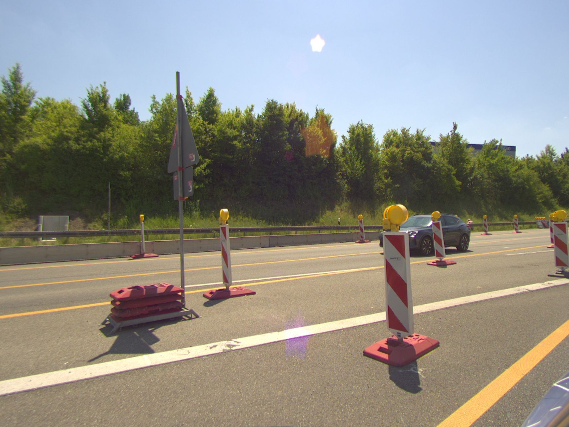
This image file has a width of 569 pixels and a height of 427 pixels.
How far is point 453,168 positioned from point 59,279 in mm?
43083

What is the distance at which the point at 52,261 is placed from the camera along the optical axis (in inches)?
469

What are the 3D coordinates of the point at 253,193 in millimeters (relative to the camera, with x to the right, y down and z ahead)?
(-2741, -1705, 31086)

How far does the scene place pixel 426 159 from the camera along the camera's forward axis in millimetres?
41577

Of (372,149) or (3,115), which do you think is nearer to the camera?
(3,115)

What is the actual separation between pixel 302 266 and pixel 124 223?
54.1 ft

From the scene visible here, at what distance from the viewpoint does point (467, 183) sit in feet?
147

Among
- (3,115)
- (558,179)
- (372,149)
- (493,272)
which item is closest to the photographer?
(493,272)

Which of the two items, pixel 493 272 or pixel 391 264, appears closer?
pixel 493 272

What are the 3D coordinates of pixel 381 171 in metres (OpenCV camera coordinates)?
(11.28, -4.68, 40.91)

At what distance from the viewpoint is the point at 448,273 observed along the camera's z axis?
28.3ft

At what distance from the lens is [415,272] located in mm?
8876

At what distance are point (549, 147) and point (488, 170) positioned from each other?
111 ft

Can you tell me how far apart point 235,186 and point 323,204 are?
832 centimetres

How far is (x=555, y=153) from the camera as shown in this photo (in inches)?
2601

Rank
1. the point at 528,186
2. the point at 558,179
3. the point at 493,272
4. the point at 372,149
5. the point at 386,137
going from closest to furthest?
the point at 493,272 → the point at 372,149 → the point at 386,137 → the point at 528,186 → the point at 558,179

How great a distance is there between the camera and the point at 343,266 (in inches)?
389

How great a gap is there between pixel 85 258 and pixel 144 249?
2.02 metres

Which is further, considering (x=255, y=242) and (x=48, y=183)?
(x=48, y=183)

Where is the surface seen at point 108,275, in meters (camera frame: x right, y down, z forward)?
(-4.30, 1.47, 8.60)

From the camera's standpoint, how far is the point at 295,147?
34.1 m

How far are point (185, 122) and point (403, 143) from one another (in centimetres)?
4150

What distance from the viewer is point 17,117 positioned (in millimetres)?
26765
